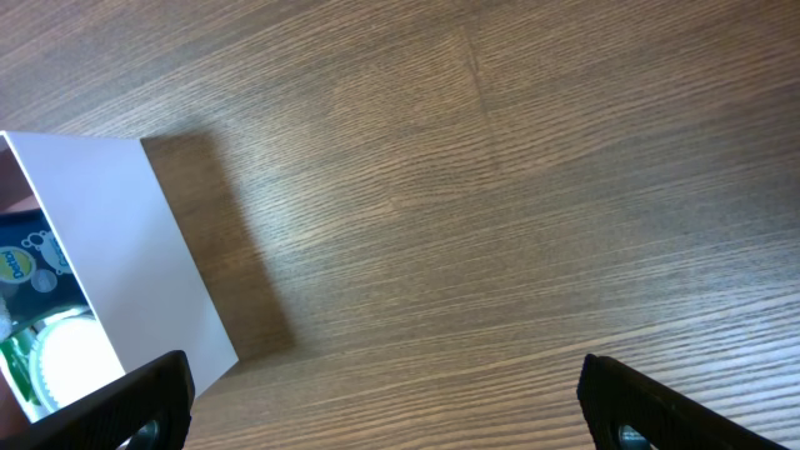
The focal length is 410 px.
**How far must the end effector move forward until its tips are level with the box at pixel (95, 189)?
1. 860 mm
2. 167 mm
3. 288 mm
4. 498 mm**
2.

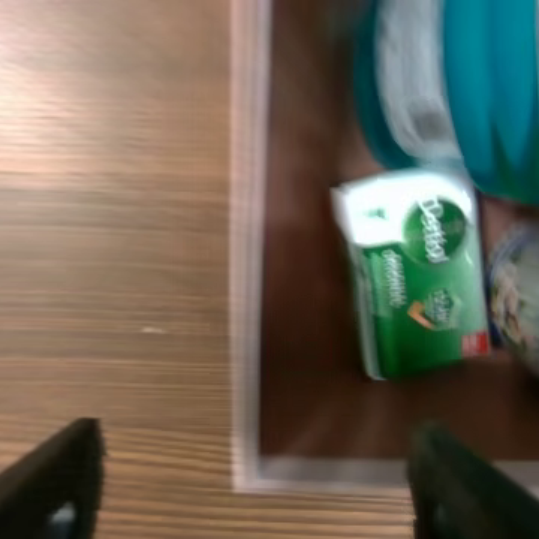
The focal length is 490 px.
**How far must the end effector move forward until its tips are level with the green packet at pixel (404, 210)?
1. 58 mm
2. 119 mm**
2.

